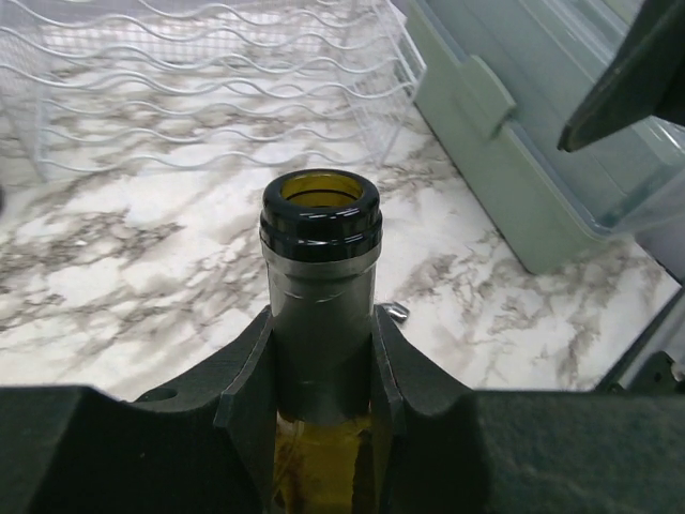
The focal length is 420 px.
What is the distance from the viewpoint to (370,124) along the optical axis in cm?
58.5

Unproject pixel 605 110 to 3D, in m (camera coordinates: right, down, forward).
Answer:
(0.120, -0.070, 0.191)

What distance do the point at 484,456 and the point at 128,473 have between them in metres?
0.026

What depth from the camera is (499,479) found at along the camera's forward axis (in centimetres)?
3.0

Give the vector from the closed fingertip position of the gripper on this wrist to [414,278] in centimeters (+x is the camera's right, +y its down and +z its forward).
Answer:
(8.3, 0.0, 32.0)

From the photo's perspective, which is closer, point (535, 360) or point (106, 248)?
point (106, 248)

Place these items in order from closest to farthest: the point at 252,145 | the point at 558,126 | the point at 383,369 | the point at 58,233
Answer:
the point at 383,369, the point at 58,233, the point at 558,126, the point at 252,145

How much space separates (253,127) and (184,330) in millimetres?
272

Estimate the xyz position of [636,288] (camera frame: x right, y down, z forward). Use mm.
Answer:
(395, 36, 565)

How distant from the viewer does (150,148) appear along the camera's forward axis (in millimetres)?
460

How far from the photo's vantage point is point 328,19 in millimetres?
697

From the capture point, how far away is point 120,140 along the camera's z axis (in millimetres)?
453

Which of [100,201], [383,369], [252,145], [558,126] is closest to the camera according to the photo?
[383,369]

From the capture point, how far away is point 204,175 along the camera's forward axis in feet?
1.513

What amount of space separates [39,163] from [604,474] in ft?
1.678

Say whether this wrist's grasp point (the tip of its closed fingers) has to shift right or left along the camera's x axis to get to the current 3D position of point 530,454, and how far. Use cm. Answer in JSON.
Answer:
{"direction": "right", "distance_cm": 2.0}

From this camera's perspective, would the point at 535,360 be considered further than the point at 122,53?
No

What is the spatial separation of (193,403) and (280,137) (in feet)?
1.699

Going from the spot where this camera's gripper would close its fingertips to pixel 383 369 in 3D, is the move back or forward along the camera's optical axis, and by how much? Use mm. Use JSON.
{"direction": "back", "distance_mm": 63}

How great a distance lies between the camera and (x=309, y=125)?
549 millimetres

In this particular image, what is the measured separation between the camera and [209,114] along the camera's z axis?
510 millimetres

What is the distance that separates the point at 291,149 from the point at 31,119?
27.6cm

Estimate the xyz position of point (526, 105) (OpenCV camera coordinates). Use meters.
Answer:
(0.198, -0.172, 0.458)

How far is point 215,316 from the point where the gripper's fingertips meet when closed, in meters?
0.263

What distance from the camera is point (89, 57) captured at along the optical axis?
0.499 m

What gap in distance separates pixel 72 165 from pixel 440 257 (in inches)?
16.04

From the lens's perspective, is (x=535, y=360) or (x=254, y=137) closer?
(x=535, y=360)
